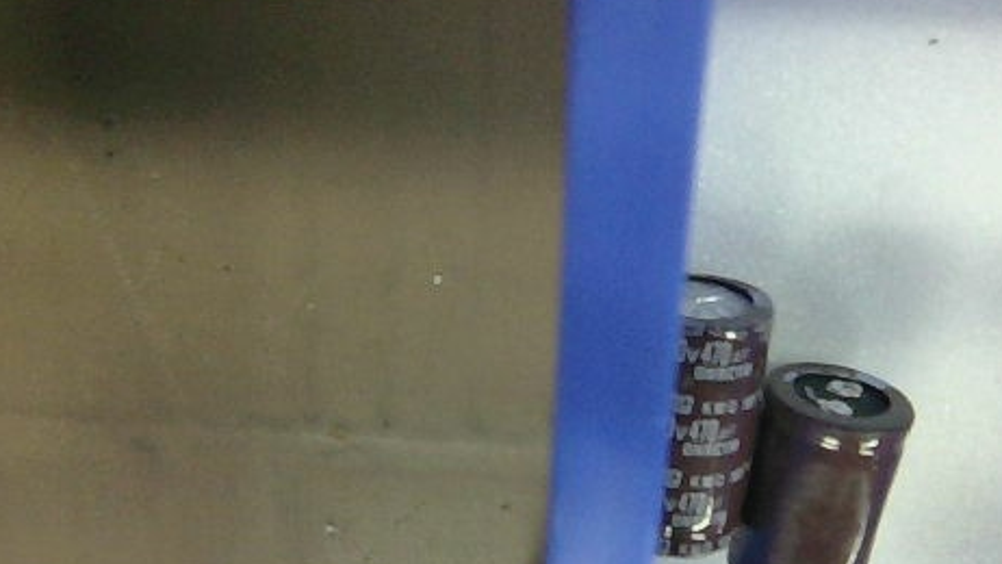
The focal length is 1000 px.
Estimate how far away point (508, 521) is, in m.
0.259
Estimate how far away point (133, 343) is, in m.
0.238
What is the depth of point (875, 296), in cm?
23.2
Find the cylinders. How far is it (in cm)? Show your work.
Location: (818, 489)
Edge pixels: (751, 474), (883, 507)
Apparent size = √((883 - 751)² + (507 - 474)²) = 136 px
True size ≈ 2.9 cm
Distance = focal length × true size / apparent size = 1000 × 2.9 / 136 = 21.3 cm
